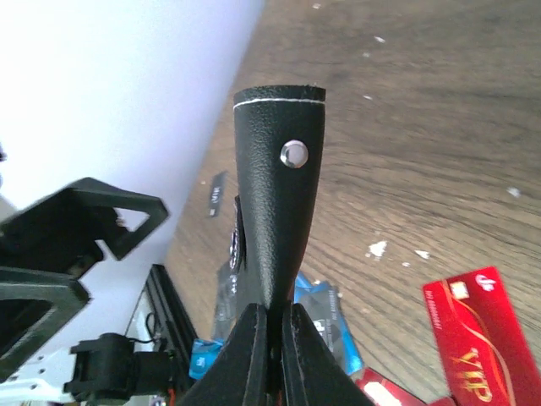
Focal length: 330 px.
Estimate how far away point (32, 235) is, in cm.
21.0
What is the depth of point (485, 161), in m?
0.238
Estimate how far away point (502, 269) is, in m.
0.212
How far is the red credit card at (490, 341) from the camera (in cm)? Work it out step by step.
Physical size ≈ 5.2 cm
Edges: (441, 356), (522, 333)
Apparent size = √((522 − 441)² + (356 − 333)²) = 84 px
Depth = focal length × physical size / apparent size = 330 × 5.2 / 84 = 20.4 cm
